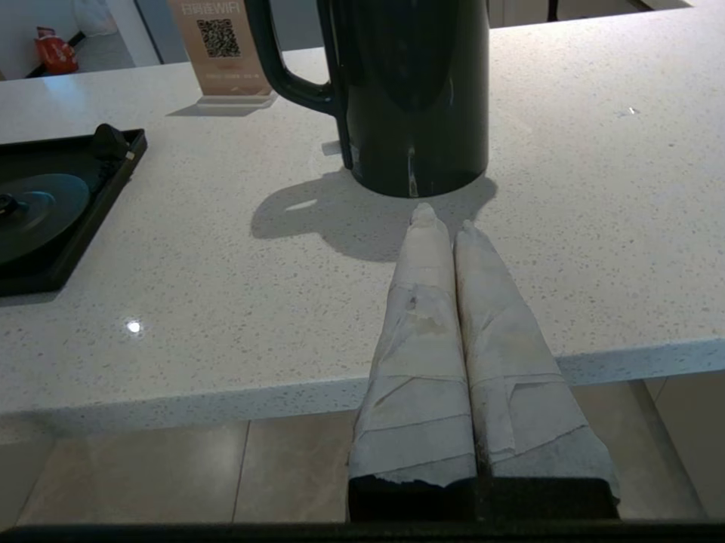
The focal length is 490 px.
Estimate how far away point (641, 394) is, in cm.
116.1
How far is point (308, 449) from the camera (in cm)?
117.3
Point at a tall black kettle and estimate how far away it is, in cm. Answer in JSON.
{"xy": [415, 90], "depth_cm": 37.8}
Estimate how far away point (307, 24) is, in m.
1.709
